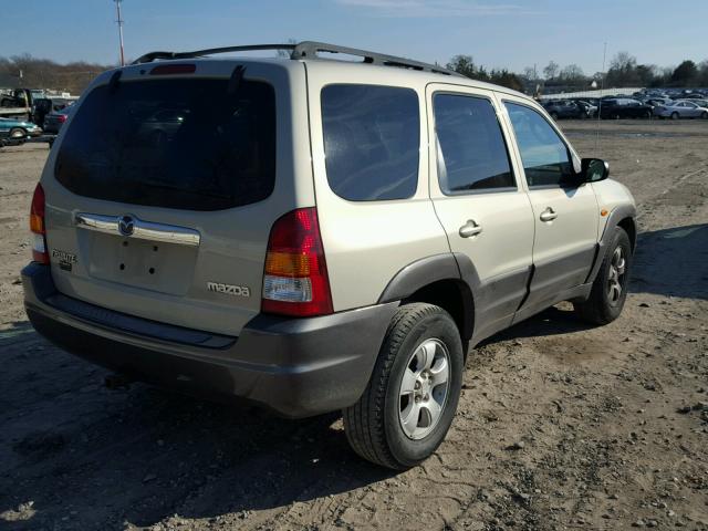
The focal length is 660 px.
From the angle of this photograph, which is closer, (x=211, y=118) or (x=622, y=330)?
(x=211, y=118)

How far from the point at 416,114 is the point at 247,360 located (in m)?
1.53

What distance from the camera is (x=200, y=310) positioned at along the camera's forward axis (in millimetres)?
2846

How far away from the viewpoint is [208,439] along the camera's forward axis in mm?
3615

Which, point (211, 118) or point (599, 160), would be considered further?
point (599, 160)

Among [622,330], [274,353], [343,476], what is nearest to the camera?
[274,353]

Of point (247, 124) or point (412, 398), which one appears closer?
point (247, 124)

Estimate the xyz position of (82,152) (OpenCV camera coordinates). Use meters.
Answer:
(-1.36, -0.57, 3.31)

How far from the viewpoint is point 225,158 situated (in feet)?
9.13

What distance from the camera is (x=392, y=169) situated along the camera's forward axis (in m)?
3.14

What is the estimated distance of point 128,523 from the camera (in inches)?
113

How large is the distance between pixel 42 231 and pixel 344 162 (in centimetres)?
170

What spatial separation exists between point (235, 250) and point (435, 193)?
1.14 m

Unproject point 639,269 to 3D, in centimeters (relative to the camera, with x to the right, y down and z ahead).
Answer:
(326, 4, 752)

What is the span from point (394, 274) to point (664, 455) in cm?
183

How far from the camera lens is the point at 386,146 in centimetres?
315

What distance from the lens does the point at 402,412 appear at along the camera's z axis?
3.25m

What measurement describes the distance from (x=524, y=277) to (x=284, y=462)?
188 cm

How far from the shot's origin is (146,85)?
313 centimetres

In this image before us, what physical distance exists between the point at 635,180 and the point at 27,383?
14717 mm

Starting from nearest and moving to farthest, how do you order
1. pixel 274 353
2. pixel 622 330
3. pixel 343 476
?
pixel 274 353
pixel 343 476
pixel 622 330

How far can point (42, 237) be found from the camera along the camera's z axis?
11.3 ft

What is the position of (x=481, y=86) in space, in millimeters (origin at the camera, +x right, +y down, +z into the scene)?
(782, -1094, 4039)
